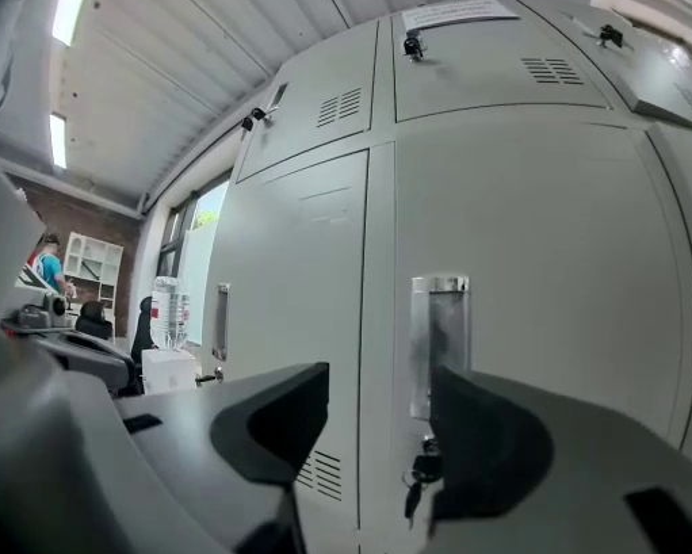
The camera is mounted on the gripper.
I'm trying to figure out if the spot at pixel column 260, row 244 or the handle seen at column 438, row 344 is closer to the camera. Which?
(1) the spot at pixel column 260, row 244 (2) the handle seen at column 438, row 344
(2)
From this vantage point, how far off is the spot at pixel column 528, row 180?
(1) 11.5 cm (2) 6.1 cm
(1)
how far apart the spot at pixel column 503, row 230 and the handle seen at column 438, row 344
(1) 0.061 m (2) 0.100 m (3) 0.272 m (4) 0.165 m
(2)
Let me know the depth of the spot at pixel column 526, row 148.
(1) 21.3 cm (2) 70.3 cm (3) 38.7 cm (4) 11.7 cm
(4)
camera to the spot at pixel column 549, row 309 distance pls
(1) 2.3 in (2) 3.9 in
(2)
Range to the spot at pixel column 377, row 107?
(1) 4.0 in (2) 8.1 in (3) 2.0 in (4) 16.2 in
(2)
